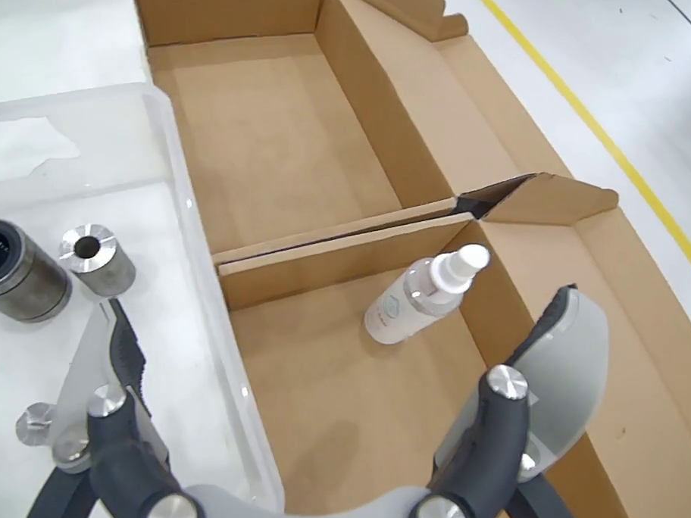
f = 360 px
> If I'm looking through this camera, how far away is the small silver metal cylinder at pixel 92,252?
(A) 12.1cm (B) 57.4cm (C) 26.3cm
C
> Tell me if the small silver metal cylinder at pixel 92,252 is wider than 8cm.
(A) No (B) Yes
A
